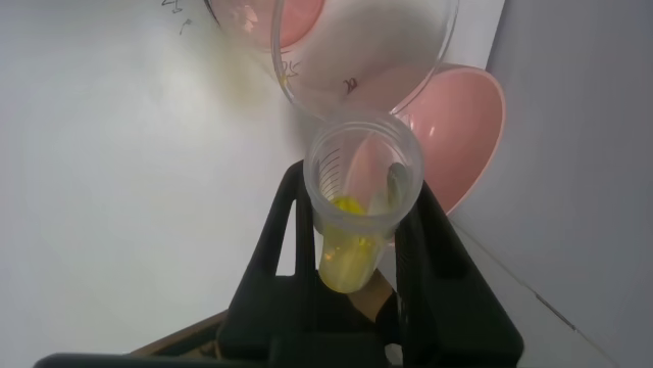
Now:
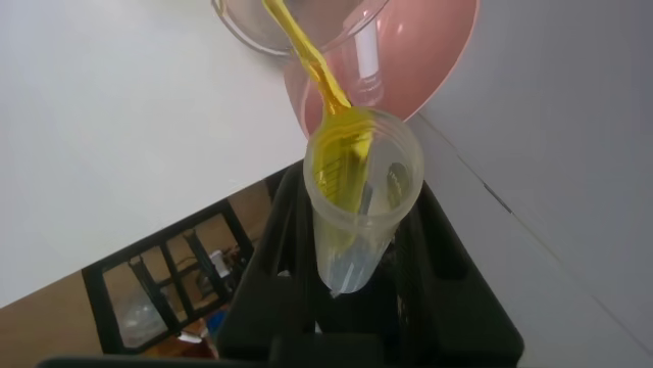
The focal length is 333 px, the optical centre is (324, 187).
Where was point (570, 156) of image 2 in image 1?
[634, 258]
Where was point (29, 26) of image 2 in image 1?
[114, 114]
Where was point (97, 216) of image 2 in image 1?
[123, 304]
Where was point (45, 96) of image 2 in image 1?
[108, 175]
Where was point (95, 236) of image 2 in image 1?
[115, 328]
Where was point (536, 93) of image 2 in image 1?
[577, 191]
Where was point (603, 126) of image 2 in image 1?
out of view
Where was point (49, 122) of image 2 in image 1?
[105, 199]
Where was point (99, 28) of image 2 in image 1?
[168, 119]
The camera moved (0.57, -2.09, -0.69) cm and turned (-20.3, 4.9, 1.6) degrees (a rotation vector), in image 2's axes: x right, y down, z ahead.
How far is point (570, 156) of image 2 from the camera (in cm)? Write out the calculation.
Same point in image 1: (634, 258)
Lens distortion: small
Corrected for the turn = (634, 258) rotated by (20.3, -4.9, -1.6) degrees = (583, 130)
Shift in y = 130 - 156 = -26 px
Pixels from centre = 130 - 187 = -57 px
Depth = (focal length × move down - pixels from centre × move ahead) / shift = (333 × (-2.09) - (-57) × (-0.69)) / (-26) = (-695.97 - 39.33) / (-26) = -735.3 / (-26) = 28.3 cm
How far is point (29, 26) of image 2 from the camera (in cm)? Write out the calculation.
Same point in image 1: (114, 114)
Lens distortion: small
Corrected for the turn = (114, 114) rotated by (20.3, -4.9, -1.6) degrees = (28, -29)
Shift in y = -29 - 26 = -55 px
Pixels from centre = -29 - 187 = -216 px
Depth = (focal length × move down - pixels from centre × move ahead) / shift = (333 × (-2.09) - (-216) × (-0.69)) / (-55) = (-695.97 - 149.04) / (-55) = -845.01 / (-55) = 15.4 cm
